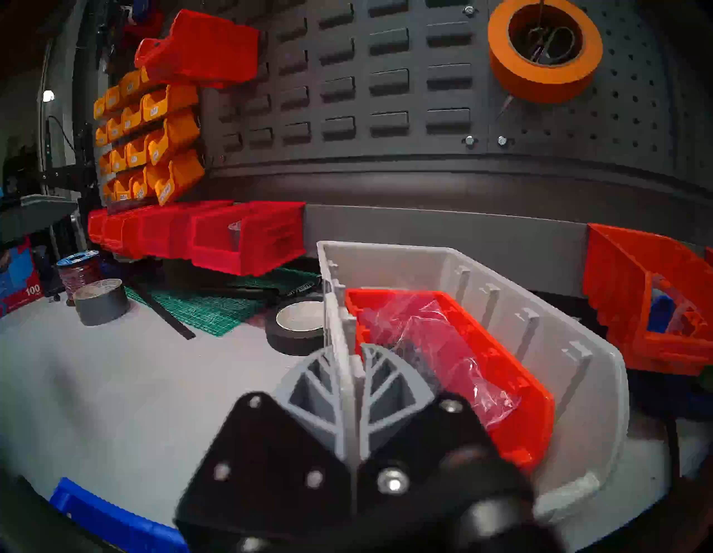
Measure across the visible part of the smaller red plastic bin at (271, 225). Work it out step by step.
True size ≈ 15.2 cm
Edges: (191, 238), (302, 238)
Size in the image = 302 - 191 = 111 px
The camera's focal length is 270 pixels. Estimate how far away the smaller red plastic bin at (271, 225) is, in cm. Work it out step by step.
Distance from the camera = focal length · true size / size in the image = 270 · 15.2 / 111 = 37.0 cm
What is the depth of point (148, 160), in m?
0.469
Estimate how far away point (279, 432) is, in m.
0.065
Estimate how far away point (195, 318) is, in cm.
40.0
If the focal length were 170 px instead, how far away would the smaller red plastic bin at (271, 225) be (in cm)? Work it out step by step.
Distance from the camera = focal length · true size / size in the image = 170 · 15.2 / 111 = 23.3 cm
